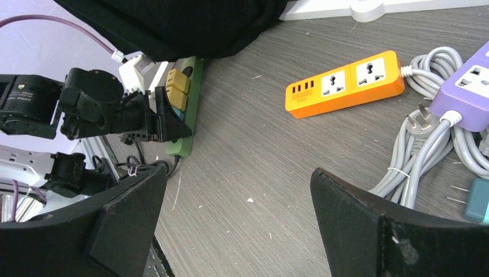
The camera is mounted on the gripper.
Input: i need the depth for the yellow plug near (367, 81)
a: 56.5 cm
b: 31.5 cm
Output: b
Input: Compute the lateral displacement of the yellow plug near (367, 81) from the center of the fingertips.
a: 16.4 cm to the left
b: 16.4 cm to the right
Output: b
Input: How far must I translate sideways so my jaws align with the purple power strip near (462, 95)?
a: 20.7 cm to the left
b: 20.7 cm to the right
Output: b
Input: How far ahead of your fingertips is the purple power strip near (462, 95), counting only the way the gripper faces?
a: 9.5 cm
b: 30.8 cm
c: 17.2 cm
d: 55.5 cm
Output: a
